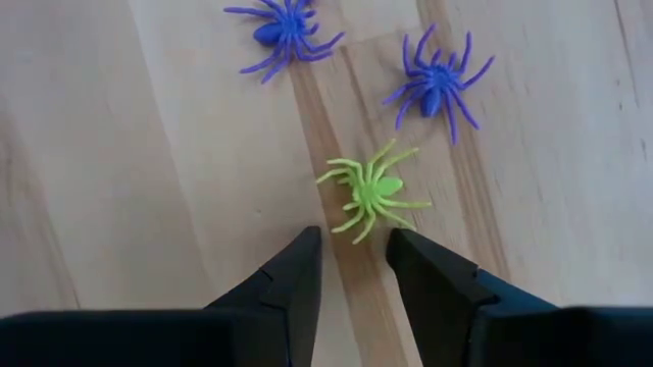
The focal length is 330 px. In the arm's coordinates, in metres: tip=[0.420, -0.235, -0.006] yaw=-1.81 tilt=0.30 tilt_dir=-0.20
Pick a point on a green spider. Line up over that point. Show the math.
Green spider: at (372, 192)
Going straight down, the gripper lands at: (364, 239)
Error right in the image ≈ 0.001 m
Error up in the image ≈ 0.016 m
Image right, in the arm's axes = (cos(yaw), sin(yaw)) = (cos(-1.81), sin(-1.81)) = (-0.237, -0.972)
Image up, in the arm's axes = (-sin(yaw), cos(yaw)) = (0.972, -0.237)
Move = error right × image right + error up × image up = 0.001 × (-0.237, -0.972) + 0.016 × (0.972, -0.237) = (0.015, -0.005) m
Target = tip + move = (0.420, -0.235) + (0.015, -0.005) = (0.435, -0.240) m
Length of the move = √(0.015² + (-0.005)²) = 0.016 m
Lined up to begin with (within 0.02 m)? 0.016 < 0.02, so yes
